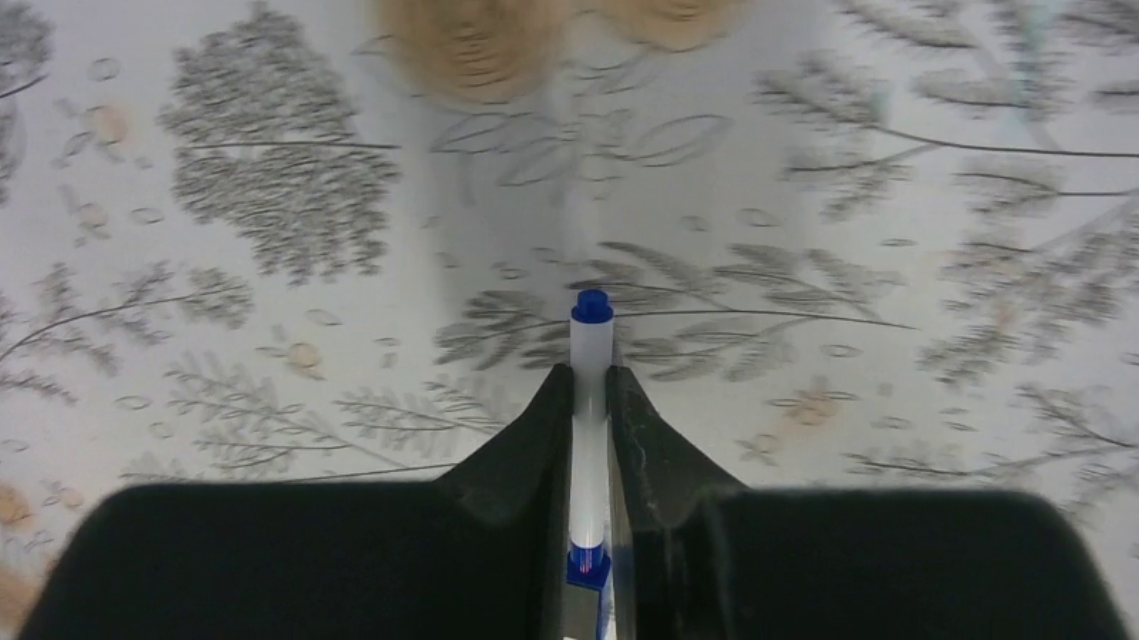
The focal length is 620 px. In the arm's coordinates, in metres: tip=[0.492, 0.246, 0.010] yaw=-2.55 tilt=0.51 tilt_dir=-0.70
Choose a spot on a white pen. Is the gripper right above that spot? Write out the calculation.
White pen: at (590, 341)
Spot straight below the gripper: (595, 373)
Error right in the image ≈ 0.001 m
Error up in the image ≈ 0.015 m
Image right, in the arm's axes = (cos(yaw), sin(yaw)) = (cos(-2.55), sin(-2.55)) = (-0.830, -0.558)
Image up, in the arm's axes = (-sin(yaw), cos(yaw)) = (0.558, -0.830)
Move = error right × image right + error up × image up = 0.001 × (-0.830, -0.558) + 0.015 × (0.558, -0.830) = (0.008, -0.013) m
Goal = tip + move = (0.492, 0.246) + (0.008, -0.013) = (0.500, 0.233) m
Distance to move = √(0.008² + (-0.013)²) = 0.015 m
Lined up (within 0.02 m)? 0.015 < 0.02, so yes
